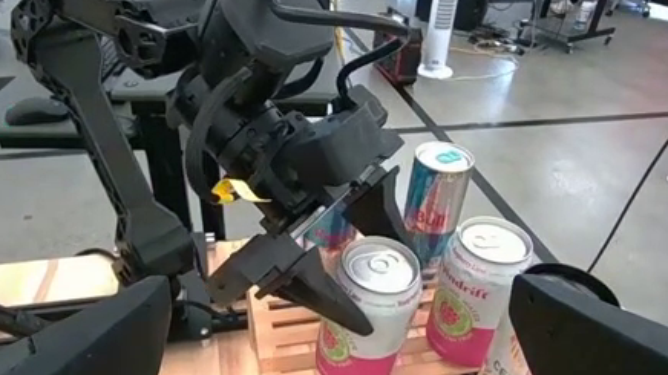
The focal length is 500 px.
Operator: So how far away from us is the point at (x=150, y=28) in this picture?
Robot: 0.31 m
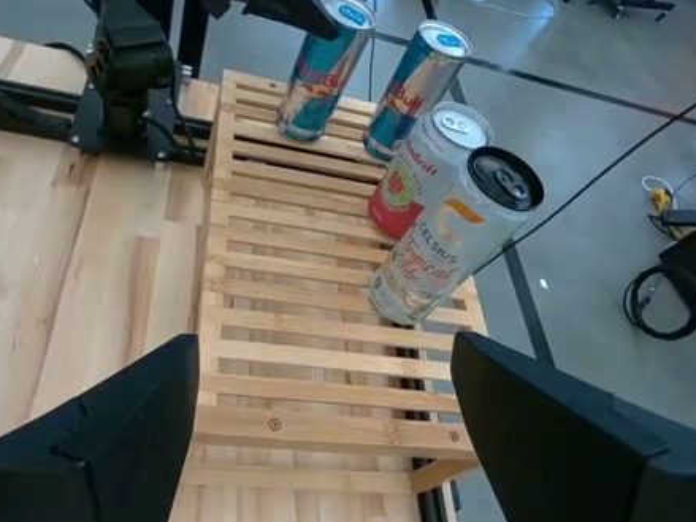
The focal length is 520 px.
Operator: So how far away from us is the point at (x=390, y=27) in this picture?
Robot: 2.84 m
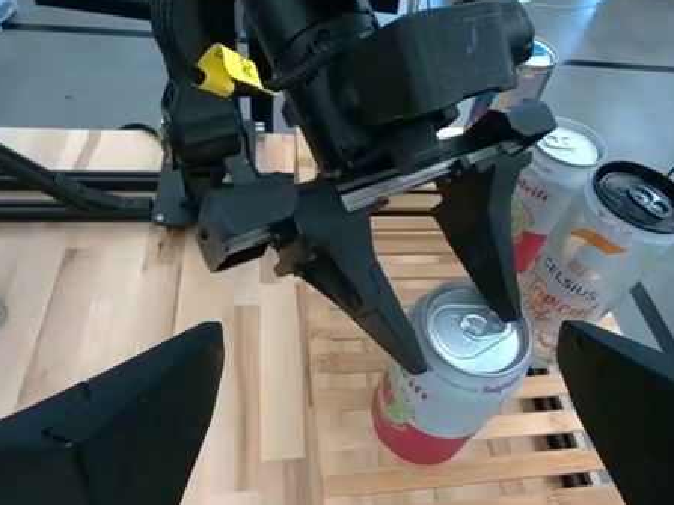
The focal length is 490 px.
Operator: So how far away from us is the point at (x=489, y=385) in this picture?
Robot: 0.22 m
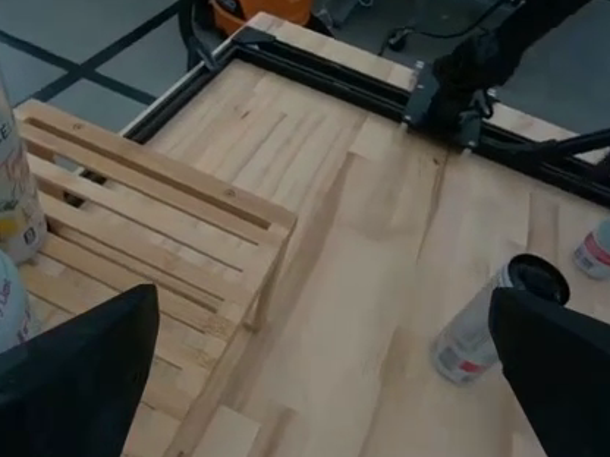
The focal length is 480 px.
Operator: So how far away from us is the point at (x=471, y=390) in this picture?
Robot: 0.50 m
